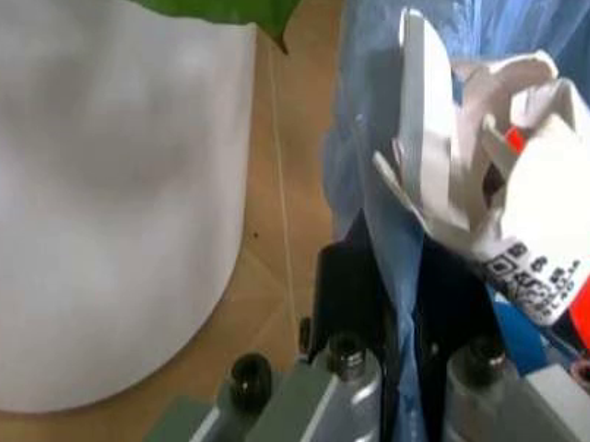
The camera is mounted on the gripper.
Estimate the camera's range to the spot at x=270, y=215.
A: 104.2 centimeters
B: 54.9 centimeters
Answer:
B
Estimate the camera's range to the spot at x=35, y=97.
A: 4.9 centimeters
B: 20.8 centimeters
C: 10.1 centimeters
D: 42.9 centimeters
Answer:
B
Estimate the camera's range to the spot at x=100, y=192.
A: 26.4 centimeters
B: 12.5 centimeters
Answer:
A
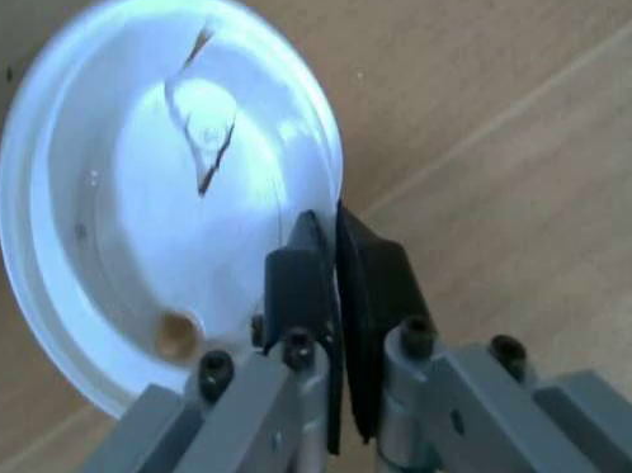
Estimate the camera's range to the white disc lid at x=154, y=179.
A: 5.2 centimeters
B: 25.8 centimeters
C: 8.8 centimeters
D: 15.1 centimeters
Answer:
D
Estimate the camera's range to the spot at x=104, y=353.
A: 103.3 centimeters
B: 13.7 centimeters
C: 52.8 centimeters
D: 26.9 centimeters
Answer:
B
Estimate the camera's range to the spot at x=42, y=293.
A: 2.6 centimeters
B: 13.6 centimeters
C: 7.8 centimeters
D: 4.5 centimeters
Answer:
B
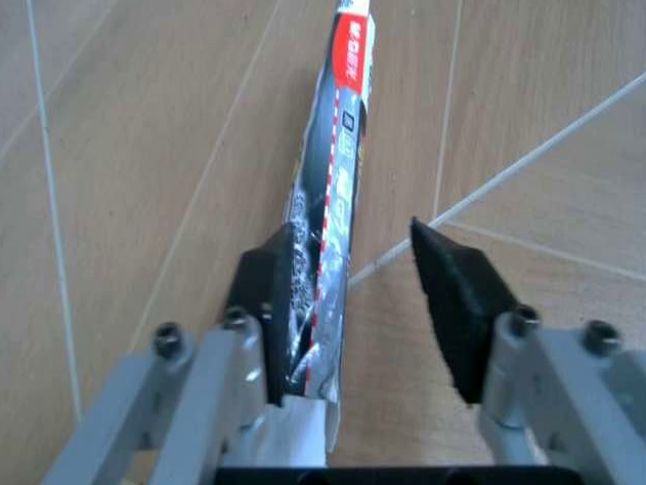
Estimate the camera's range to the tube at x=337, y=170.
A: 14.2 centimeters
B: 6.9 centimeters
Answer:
A
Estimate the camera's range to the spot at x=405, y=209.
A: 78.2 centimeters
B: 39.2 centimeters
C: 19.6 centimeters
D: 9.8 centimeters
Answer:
C
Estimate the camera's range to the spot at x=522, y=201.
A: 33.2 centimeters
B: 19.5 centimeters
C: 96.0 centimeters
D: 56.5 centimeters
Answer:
B
